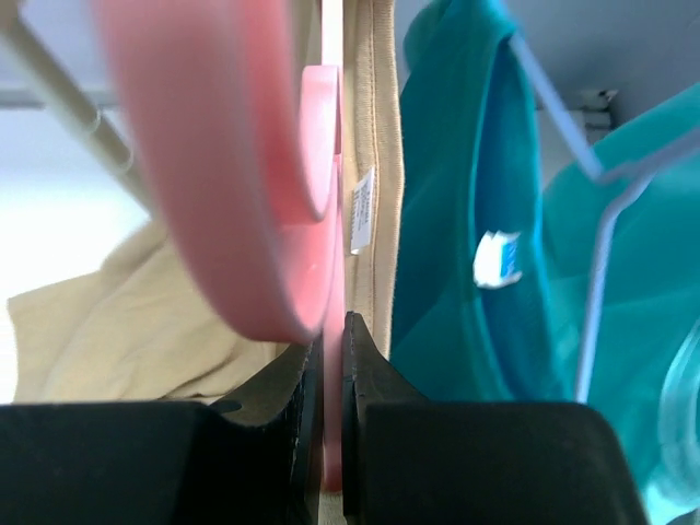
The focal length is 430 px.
**Does the gap between the lens and pixel x=229, y=352 exceed 20 cm? Return a boolean.**
true

**How much more distant from the viewpoint is pixel x=559, y=195 than pixel x=421, y=493?**
about 44.1 cm

**For this image, determine the depth of pixel x=347, y=375.**
about 9.2 cm

**Quick one: depth of pixel x=339, y=317?**
about 13.1 cm

**Estimate the camera's range to pixel x=447, y=408.**
about 3.4 cm

**Tell me the distance between the camera and pixel x=12, y=394.**
about 46.5 cm

**Pixel x=347, y=375 and pixel x=339, y=317: distance?**
about 4.0 cm

**What is the direct line distance between pixel x=421, y=493 and pixel x=559, y=195?**
about 50.2 cm

